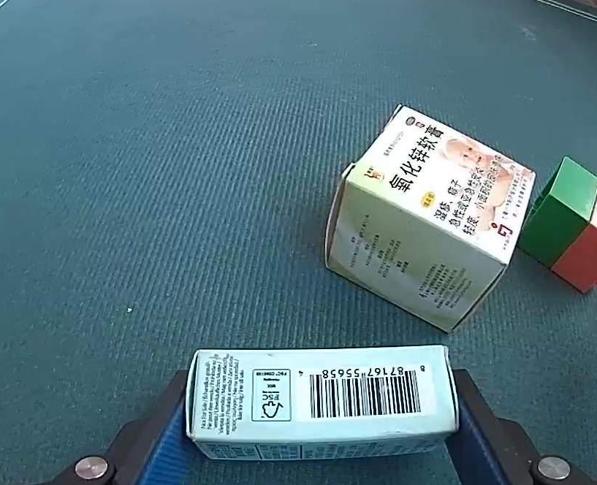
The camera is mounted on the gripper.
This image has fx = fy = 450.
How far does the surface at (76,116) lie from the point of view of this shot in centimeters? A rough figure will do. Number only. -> 20
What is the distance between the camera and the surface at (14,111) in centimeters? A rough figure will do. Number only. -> 20
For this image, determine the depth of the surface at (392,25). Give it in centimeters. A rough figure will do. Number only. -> 28
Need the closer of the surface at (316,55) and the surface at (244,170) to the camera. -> surface at (244,170)
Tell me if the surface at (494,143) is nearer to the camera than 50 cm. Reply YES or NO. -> YES
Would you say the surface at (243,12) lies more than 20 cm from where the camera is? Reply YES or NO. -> YES
